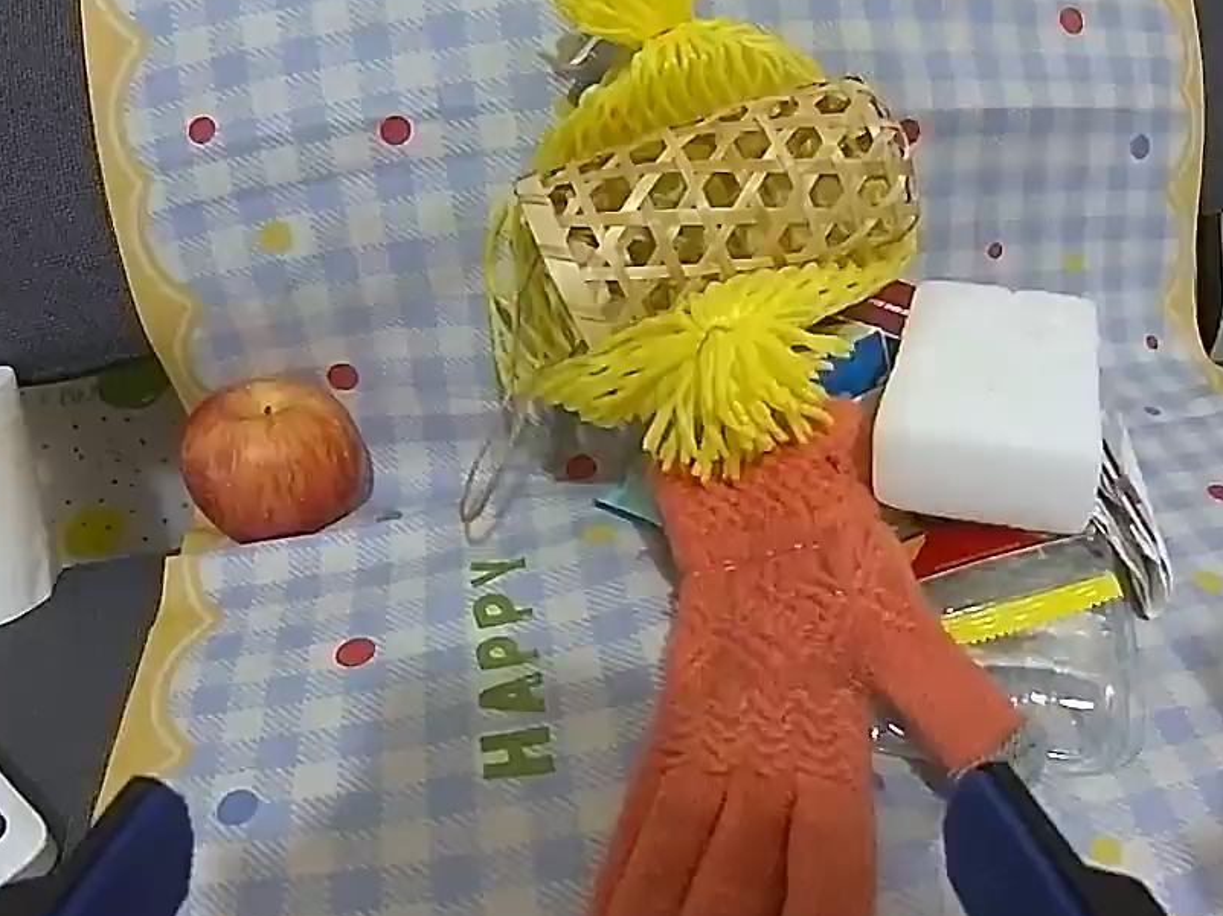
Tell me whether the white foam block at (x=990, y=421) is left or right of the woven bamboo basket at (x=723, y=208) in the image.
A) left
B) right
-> B
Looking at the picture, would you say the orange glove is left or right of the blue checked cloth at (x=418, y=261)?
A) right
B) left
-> A
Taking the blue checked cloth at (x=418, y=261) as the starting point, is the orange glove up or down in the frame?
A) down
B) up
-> A
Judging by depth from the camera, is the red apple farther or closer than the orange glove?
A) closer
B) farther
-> B
